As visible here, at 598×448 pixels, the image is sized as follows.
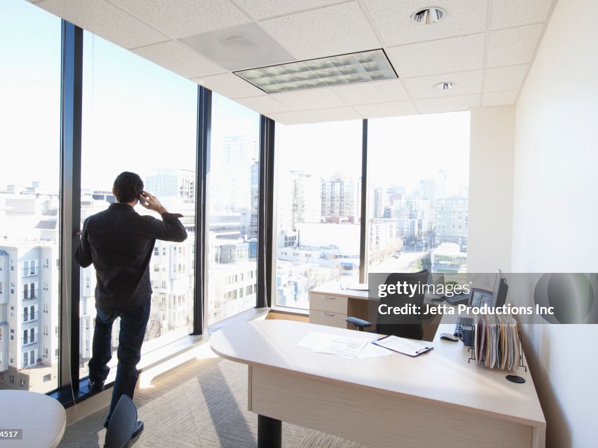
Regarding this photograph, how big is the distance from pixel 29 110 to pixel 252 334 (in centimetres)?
196

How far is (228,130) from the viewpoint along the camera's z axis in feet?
13.8

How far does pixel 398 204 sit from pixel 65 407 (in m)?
3.66

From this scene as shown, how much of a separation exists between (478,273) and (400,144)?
5.63 feet

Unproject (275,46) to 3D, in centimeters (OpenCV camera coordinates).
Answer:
(-16, -122, 253)

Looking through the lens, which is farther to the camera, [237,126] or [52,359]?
[237,126]

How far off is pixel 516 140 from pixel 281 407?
315 centimetres

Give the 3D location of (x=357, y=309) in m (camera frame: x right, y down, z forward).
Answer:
(0.63, 0.93, 3.98)

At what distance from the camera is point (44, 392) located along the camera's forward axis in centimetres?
244

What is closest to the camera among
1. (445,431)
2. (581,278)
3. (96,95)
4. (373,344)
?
(581,278)

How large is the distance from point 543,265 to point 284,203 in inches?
140

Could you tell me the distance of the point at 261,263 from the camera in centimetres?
495

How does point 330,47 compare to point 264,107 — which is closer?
point 330,47

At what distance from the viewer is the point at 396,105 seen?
3.76 m

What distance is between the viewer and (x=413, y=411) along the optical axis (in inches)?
64.7

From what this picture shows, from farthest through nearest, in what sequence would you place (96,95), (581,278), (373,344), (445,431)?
(96,95) > (373,344) > (445,431) > (581,278)

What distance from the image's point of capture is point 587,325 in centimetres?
126

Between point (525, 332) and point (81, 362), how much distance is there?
316cm

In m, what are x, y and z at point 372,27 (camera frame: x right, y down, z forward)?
(0.44, -1.19, 2.21)

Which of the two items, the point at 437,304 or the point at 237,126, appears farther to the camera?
the point at 237,126

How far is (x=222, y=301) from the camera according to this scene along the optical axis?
422 cm

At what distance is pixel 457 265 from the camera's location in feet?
13.3

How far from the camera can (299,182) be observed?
502 cm
